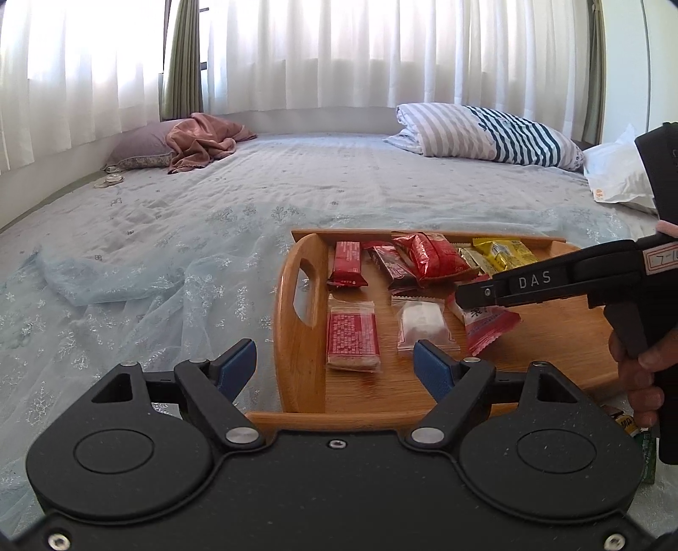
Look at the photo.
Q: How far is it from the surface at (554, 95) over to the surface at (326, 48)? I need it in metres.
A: approx 1.31 meters
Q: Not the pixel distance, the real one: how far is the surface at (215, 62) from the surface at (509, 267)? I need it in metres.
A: I'd say 1.68 meters.
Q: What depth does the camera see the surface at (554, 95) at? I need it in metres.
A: Depth: 1.31 meters.
